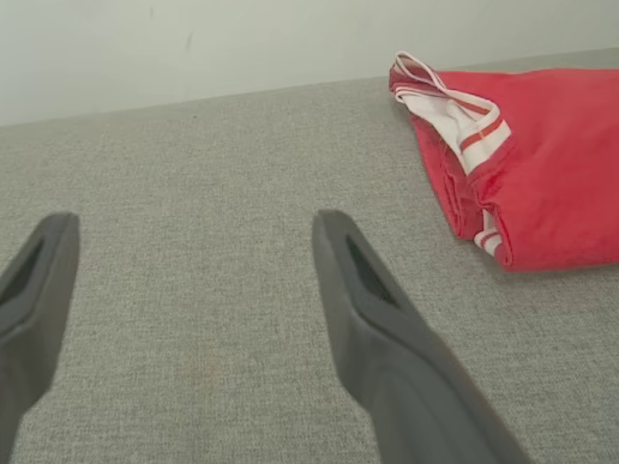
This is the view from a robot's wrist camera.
Where along the depth axis is the surface at (x=394, y=160), counting from the camera (metres)?
0.332 m
Based on this photo, what's the distance between the surface at (x=536, y=431) and the surface at (x=424, y=363) (metres)?
0.144 m
Distance of the surface at (x=190, y=263) relative to the surface at (x=7, y=70) (metres)?
0.427 m
i need the depth for the surface at (x=109, y=251)
Give it in metres.
0.280 m
